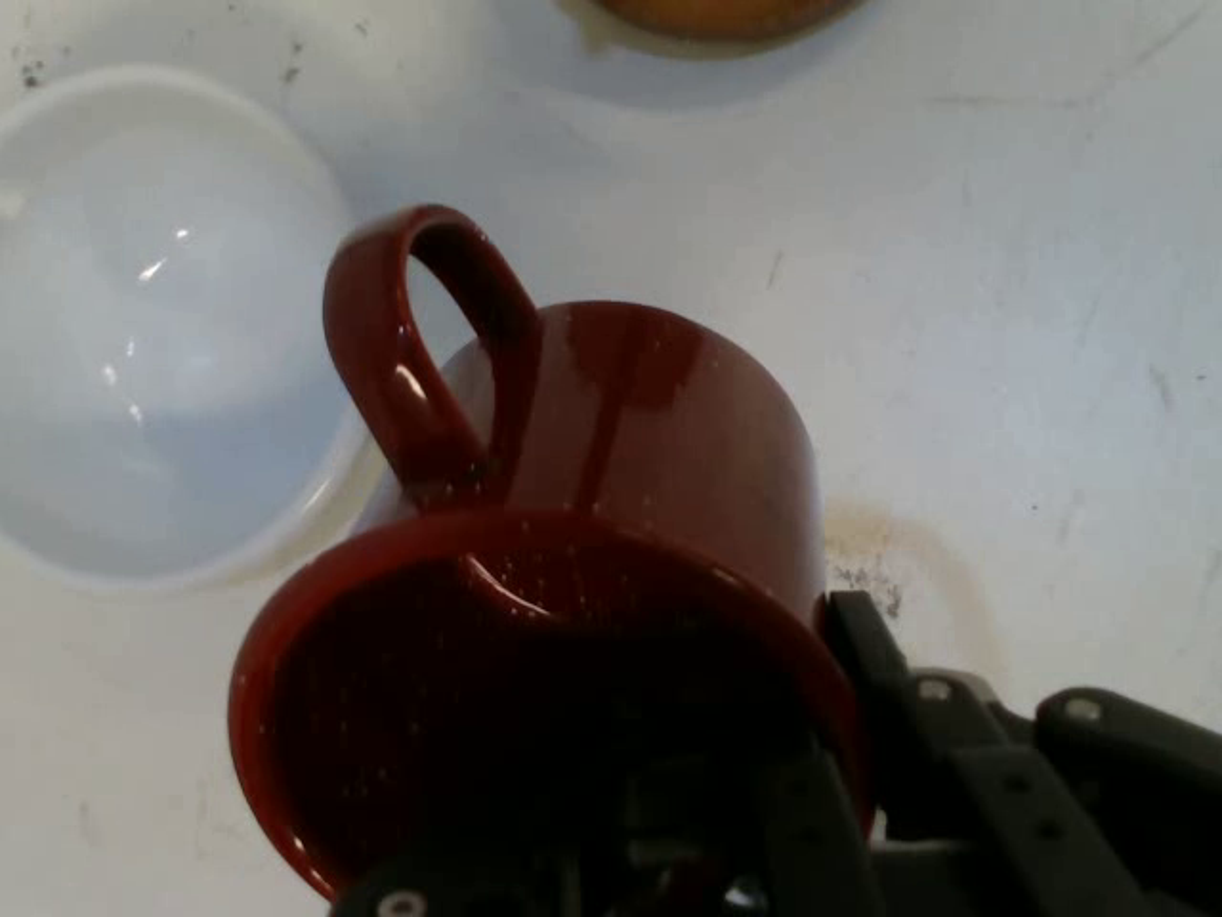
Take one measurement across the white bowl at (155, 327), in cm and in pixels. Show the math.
True size ≈ 14.2 cm
Edges: (182, 73), (182, 579)
Size in the image = 579 - 73 = 506 px
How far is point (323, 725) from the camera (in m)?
0.171
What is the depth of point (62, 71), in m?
0.406
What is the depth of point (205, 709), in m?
0.399
